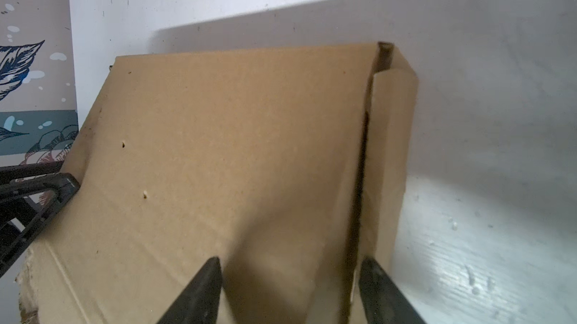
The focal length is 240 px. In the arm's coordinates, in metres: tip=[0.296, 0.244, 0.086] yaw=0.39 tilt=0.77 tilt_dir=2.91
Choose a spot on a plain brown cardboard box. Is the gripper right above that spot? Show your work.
Plain brown cardboard box: pixel (214, 159)
Where the gripper would land: (288, 269)
Offset right in the image ≈ -0.046 m
Offset up in the image ≈ 0.036 m
Image right, in the arm's axes = (cos(yaw), sin(yaw)) = (cos(0.39), sin(0.39)) = (0.925, 0.380)
Image up, in the arm's axes = (-sin(yaw), cos(yaw)) = (-0.380, 0.925)
Move = offset right · image right + offset up · image up = -0.046 · (0.925, 0.380) + 0.036 · (-0.380, 0.925) = (-0.056, 0.016) m
Target = tip + move = (0.296, 0.244) + (-0.056, 0.016) = (0.240, 0.260) m
Length of the move = √((-0.056)² + 0.016²) = 0.058 m
Lined up (within 0.02 m)? 0.058 ≥ 0.02, so no
